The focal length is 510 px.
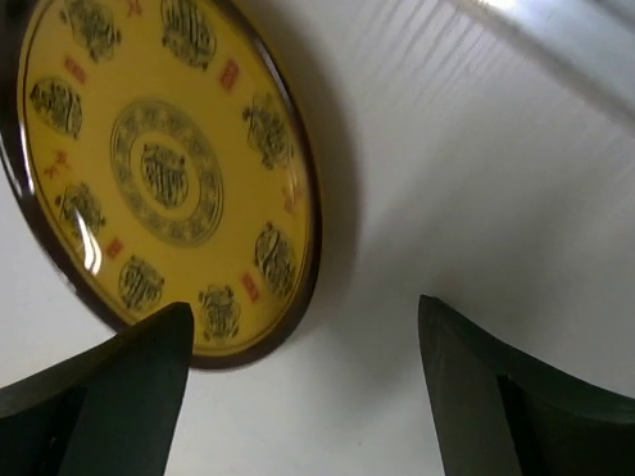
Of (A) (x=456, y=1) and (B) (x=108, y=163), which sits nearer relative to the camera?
(A) (x=456, y=1)

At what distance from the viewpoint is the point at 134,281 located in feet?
0.696

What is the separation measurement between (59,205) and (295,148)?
0.126m

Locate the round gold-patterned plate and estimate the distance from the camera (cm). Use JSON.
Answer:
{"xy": [154, 152], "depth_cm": 18.0}

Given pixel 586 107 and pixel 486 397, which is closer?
pixel 486 397

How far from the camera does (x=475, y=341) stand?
104mm

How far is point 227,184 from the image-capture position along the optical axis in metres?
0.167

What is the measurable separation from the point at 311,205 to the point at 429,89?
45 millimetres

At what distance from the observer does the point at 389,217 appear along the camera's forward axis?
149mm

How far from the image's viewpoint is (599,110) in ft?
0.368

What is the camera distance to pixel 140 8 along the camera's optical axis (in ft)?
0.504

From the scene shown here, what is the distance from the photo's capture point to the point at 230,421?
23.1cm

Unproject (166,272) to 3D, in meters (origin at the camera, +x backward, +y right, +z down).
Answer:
(-0.203, -0.060, 0.014)

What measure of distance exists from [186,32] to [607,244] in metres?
0.128

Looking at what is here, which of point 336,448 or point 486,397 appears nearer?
point 486,397

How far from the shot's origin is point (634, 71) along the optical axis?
0.107 meters

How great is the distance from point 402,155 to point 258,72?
0.046 metres

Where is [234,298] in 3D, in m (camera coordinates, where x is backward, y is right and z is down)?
(-0.186, -0.031, 0.022)
